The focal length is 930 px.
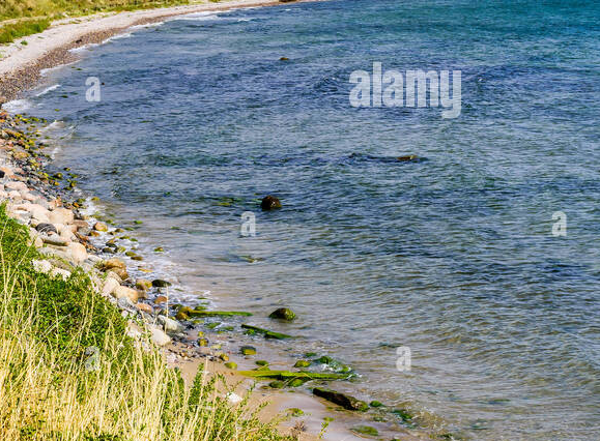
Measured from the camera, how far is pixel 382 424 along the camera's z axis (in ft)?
43.1

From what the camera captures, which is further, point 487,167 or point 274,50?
point 274,50

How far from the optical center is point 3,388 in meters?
8.84

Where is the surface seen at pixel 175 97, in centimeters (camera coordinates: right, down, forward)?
(-548, -549, 4194)

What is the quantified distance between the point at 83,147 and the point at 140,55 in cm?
2591

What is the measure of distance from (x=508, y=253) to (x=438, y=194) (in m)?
5.27

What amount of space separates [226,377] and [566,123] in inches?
945

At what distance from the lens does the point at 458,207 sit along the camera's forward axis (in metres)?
23.6

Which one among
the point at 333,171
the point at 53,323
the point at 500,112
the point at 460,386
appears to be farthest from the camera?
the point at 500,112

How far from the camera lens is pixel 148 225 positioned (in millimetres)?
22975

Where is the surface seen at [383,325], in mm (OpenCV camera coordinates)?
(1506, 1859, 16695)

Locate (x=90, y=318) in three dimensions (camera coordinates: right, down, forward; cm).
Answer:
(-266, 124, 1254)

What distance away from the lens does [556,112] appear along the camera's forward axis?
37.2 meters

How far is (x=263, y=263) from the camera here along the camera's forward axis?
66.2 feet

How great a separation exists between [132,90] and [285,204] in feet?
68.6

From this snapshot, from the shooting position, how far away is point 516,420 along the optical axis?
1310 centimetres

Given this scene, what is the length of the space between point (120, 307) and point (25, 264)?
1749mm

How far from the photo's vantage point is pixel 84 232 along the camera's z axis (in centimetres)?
2145

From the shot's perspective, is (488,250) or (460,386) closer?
(460,386)

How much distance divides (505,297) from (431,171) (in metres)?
10.6

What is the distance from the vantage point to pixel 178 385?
10.9m

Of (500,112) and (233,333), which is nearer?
(233,333)

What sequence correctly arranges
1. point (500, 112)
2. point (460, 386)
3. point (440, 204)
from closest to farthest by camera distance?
point (460, 386) → point (440, 204) → point (500, 112)
